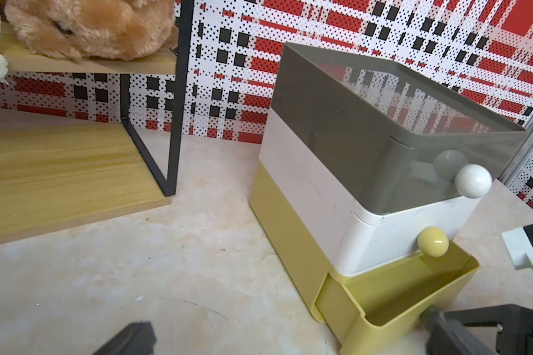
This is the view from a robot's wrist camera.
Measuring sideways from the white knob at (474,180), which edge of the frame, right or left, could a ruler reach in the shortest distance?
right
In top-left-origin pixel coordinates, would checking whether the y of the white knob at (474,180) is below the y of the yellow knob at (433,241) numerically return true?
yes
